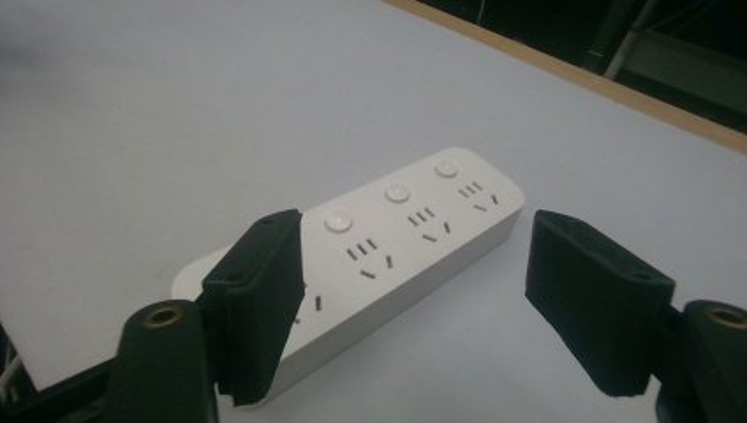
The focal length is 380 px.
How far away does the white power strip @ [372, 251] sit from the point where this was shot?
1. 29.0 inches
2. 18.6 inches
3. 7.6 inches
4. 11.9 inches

3. 7.6 inches

